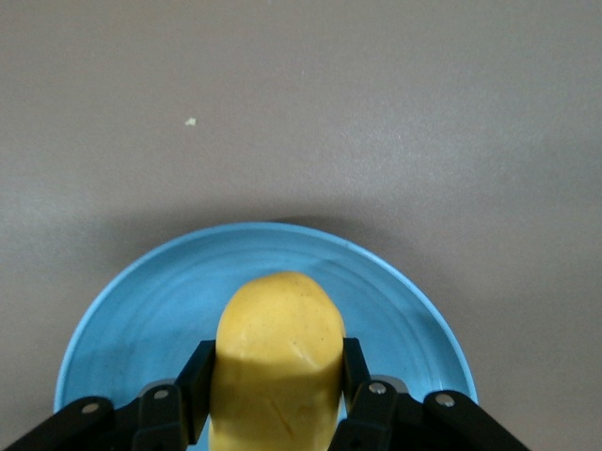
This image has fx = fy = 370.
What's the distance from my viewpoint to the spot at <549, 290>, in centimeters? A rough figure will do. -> 18 cm
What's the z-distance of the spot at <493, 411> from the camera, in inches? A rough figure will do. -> 7 in
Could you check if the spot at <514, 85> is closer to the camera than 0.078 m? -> no
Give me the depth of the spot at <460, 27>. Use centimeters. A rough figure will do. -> 17 cm
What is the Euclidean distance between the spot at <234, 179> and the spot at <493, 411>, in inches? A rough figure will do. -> 7 in
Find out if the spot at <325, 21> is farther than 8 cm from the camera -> yes
